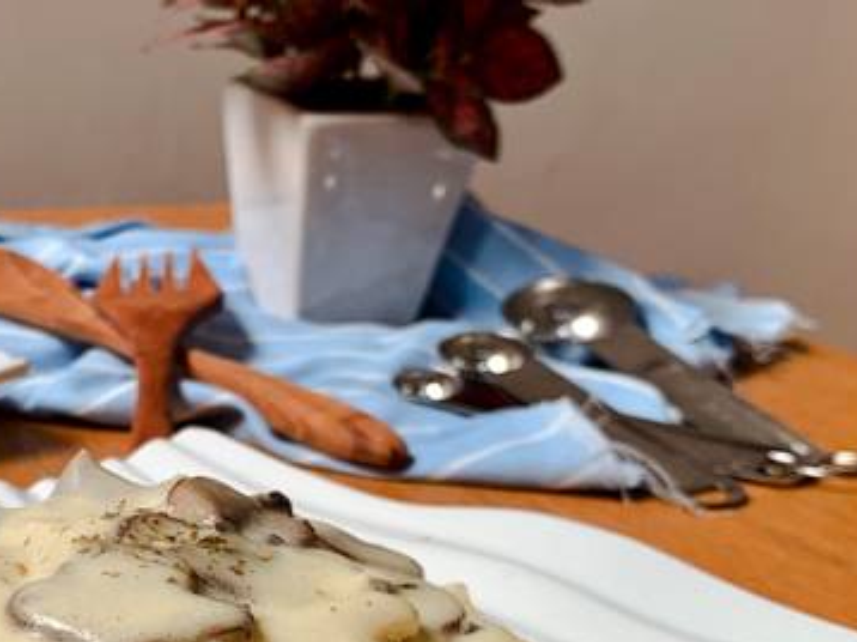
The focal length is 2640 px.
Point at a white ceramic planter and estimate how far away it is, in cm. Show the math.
Position in the image: (338, 207)
Endpoints: (226, 135), (434, 264)
Size in pixels = √((434 - 226)² + (264 - 135)²) = 245 px
Real size ≈ 8.5 cm
Depth = focal length × real size / size in pixels = 2640 × 8.5 / 245 = 91.6 cm
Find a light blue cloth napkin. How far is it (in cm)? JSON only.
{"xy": [312, 343], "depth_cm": 89.9}
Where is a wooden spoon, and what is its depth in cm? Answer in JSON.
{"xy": [87, 326], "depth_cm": 86.9}
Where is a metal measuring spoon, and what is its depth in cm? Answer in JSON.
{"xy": [664, 370], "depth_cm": 88.4}
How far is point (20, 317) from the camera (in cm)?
88.9
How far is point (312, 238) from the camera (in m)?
0.917
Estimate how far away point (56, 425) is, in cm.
82.8
